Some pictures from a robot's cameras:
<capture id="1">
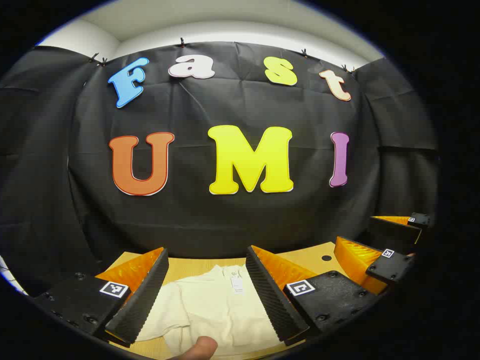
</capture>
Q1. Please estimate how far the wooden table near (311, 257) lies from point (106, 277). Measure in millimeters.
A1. My estimate is 791 millimetres.

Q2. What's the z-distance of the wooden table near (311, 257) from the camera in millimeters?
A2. Somewhere near 625 millimetres.

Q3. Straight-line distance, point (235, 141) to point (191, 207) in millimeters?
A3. Roughly 340 millimetres.

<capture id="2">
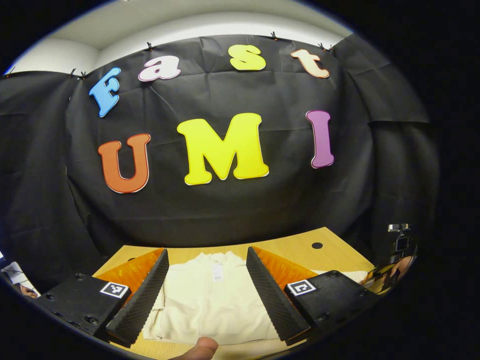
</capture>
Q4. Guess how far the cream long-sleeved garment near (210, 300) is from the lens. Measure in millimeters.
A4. Around 324 millimetres.

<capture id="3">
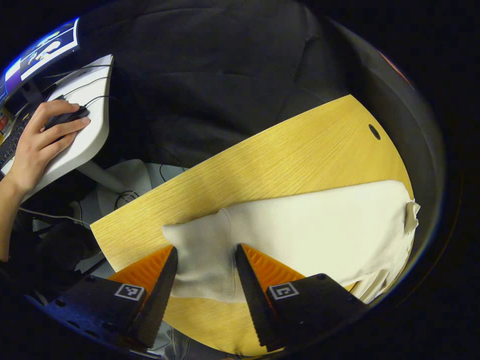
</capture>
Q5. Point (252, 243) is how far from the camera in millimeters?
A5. About 144 millimetres.

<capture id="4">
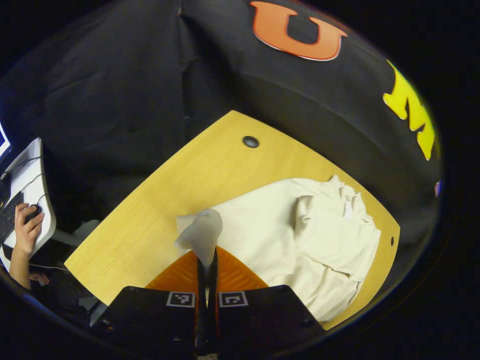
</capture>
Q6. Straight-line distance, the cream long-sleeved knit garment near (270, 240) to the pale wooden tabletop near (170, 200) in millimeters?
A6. Around 223 millimetres.

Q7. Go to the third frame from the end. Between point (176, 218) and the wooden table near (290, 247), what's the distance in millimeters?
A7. roughly 526 millimetres

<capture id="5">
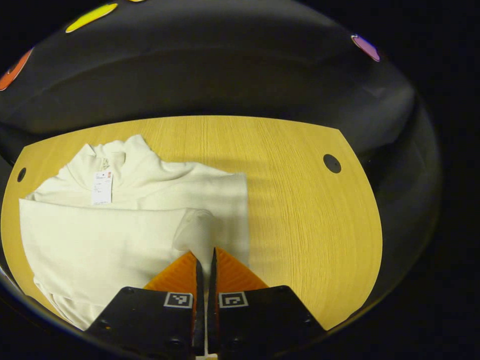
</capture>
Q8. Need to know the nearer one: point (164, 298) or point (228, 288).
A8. Point (164, 298).

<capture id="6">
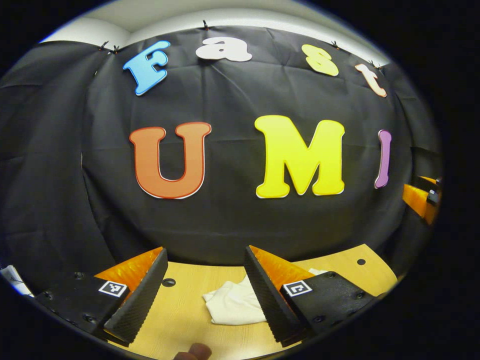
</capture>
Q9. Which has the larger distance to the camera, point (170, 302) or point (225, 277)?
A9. Point (225, 277), I'd say.

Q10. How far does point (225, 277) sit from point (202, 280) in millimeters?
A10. The distance is about 78 millimetres.

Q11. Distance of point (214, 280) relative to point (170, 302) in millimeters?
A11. Best guess: 162 millimetres.

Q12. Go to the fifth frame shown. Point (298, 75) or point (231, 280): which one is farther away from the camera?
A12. I'd go with point (298, 75).

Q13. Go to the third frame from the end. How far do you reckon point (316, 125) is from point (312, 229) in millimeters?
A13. Just about 376 millimetres.

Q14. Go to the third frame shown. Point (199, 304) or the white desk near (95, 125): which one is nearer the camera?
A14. It looks like point (199, 304) is nearer.

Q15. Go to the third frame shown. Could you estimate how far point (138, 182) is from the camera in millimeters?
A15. That's 774 millimetres.

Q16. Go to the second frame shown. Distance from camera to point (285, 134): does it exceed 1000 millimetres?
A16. no

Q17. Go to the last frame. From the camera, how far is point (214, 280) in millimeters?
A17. It's about 409 millimetres away.

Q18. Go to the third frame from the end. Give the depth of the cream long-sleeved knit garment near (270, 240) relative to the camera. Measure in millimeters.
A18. About 284 millimetres.

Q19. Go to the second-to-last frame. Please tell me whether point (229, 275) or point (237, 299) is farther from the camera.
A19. point (229, 275)

